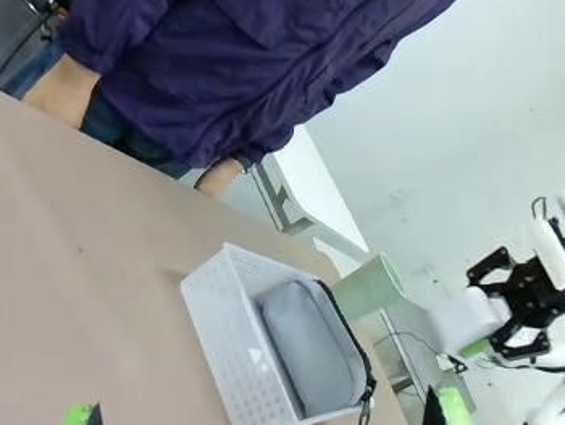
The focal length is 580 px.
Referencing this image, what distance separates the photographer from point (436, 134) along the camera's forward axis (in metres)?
3.623

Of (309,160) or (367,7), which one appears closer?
(367,7)

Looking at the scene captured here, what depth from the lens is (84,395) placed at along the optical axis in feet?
1.376

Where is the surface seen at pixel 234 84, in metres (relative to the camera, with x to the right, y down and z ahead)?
(-0.059, -0.164, 0.735)

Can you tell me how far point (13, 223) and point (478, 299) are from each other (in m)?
0.480

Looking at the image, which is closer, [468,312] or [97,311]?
[97,311]

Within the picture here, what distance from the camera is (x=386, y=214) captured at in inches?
156.40

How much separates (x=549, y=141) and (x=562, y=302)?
11.265 feet

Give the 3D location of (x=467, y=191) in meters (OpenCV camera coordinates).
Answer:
(1.238, -0.151, 3.774)

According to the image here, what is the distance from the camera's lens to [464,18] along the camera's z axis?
2737mm

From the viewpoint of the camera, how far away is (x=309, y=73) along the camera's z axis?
78.0 cm

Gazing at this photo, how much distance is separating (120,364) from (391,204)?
3.613 meters

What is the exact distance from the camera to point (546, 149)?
3599 mm

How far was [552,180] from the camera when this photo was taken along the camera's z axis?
3.542m

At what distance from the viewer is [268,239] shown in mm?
1026

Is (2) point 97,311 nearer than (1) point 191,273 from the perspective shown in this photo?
Yes

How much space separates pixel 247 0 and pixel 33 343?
46.6 cm
